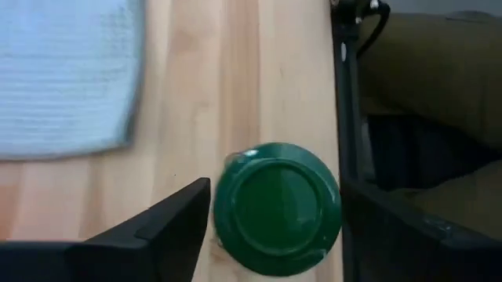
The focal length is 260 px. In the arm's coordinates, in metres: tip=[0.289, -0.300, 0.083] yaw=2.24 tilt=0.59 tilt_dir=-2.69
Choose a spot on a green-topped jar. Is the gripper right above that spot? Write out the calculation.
Green-topped jar: at (276, 207)
Spot straight below the gripper: (276, 187)
Error right in the picture ~ -0.005 m
Error up in the picture ~ -0.008 m
Picture right, in the arm's axes = (cos(yaw), sin(yaw)) = (cos(2.24), sin(2.24)) = (-0.620, 0.784)
Picture up, in the arm's axes = (-sin(yaw), cos(yaw)) = (-0.784, -0.620)
Move = error right * picture right + error up * picture up = -0.005 * (-0.620, 0.784) + (-0.008) * (-0.784, -0.620) = (0.009, 0.001) m
Target = tip + move = (0.289, -0.300) + (0.009, 0.001) = (0.298, -0.299) m
Distance to move = sqrt(0.009**2 + 0.001**2) = 0.009 m
Lined up (within 0.02 m)? 0.009 < 0.02, so yes
